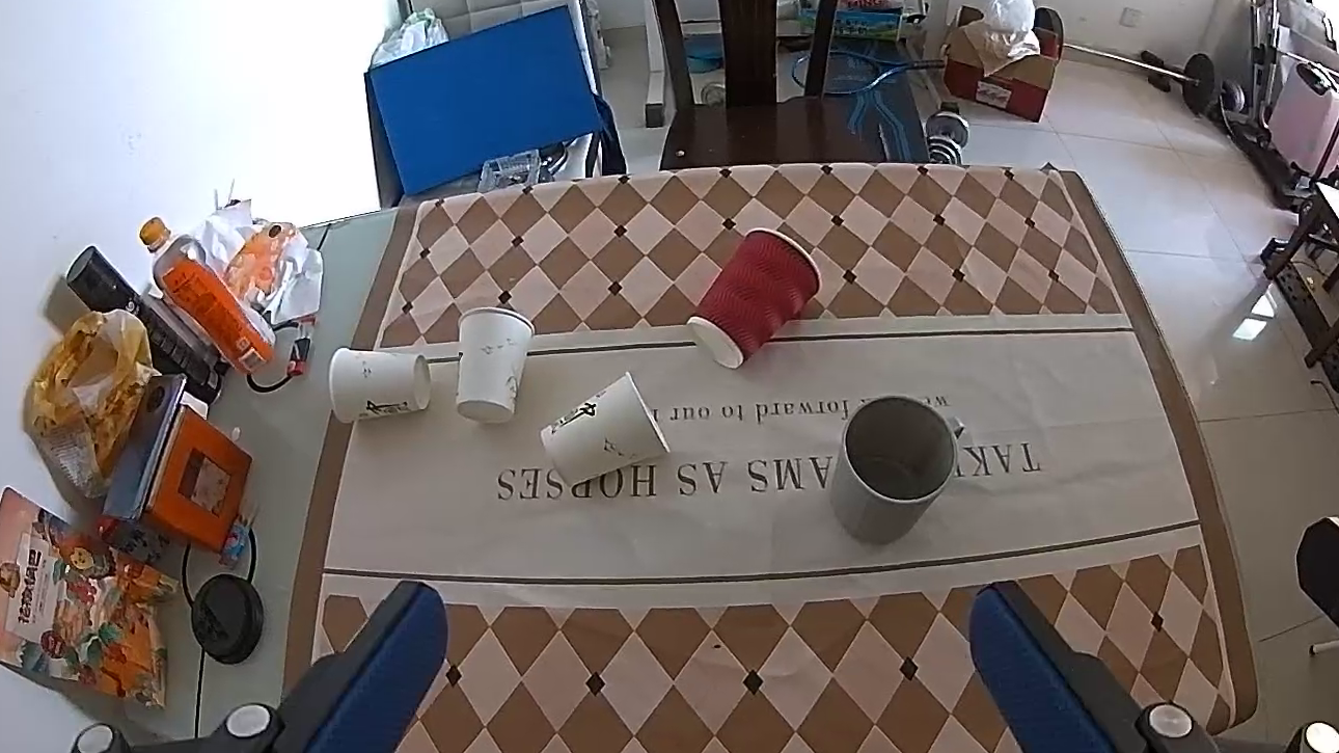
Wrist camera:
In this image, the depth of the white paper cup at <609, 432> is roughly 0.498 m.
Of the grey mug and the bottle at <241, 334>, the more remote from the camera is the bottle.
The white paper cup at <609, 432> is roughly 0.059 m across.
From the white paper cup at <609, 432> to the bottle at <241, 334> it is 0.469 m.
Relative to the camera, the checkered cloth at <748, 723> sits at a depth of 0.432 m.
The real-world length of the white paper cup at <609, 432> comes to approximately 0.090 m.
